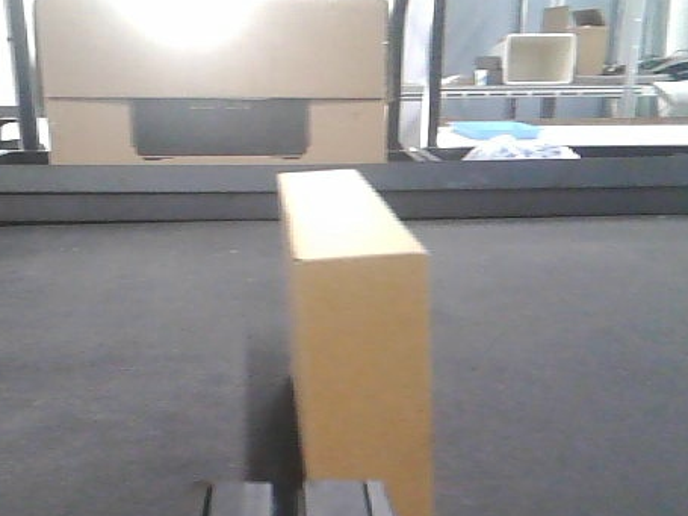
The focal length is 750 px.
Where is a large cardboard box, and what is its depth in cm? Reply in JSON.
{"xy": [301, 71], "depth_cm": 100.6}
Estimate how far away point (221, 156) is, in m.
1.033
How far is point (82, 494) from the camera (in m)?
0.404
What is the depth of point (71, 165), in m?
0.998
